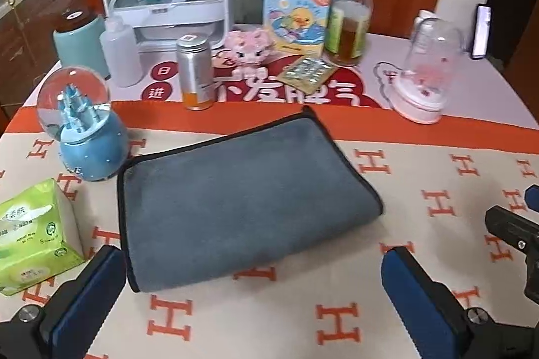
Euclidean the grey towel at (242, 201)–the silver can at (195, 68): 20.5 cm.
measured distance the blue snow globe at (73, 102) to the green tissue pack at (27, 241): 17.5 cm.
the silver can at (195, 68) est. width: 5.2 cm.
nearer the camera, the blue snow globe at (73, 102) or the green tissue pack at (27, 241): The green tissue pack.
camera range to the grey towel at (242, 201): 35.9 cm.
